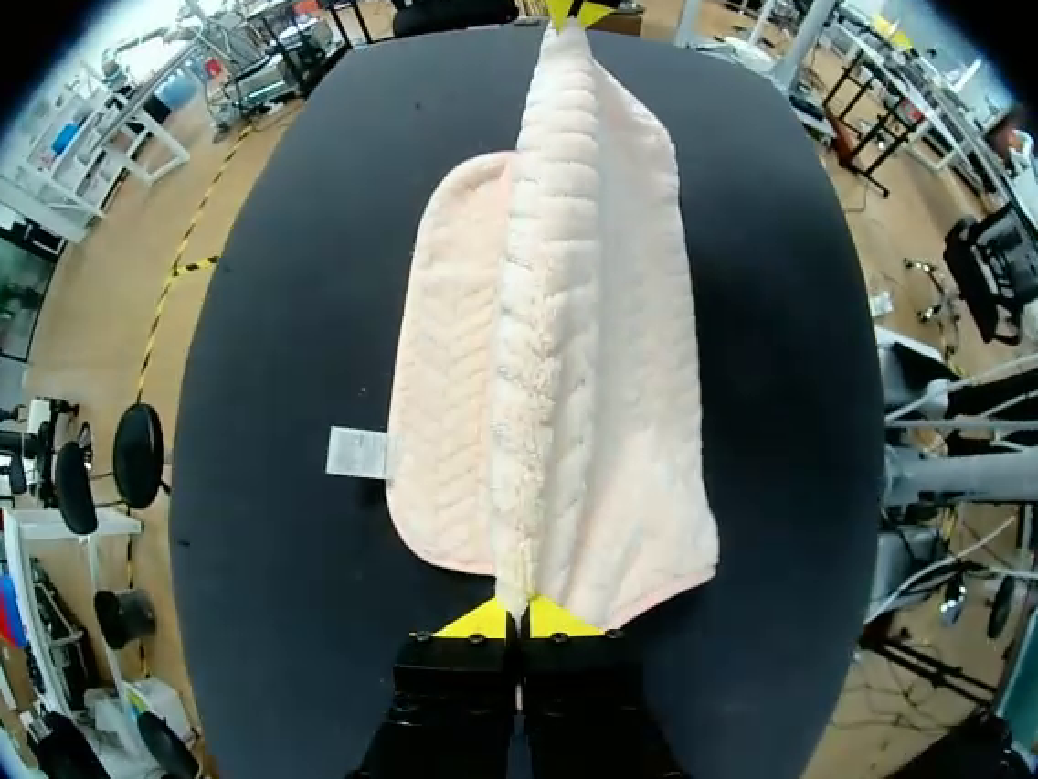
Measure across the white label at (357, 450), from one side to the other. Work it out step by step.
Real size ~ 3.1 cm
Edge pixels: (355, 476), (360, 430)
Apparent size = sqrt((360 - 355)**2 + (476 - 430)**2) = 46 px
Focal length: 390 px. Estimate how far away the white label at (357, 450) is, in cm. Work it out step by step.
Depth = focal length * real size / apparent size = 390 * 3.1 / 46 = 26.3 cm
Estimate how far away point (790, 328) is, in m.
0.244
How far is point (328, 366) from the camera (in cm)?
26.0
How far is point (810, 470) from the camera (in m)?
0.236
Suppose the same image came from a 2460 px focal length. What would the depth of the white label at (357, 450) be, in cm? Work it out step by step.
Depth = focal length * real size / apparent size = 2460 * 3.1 / 46 = 165.8 cm
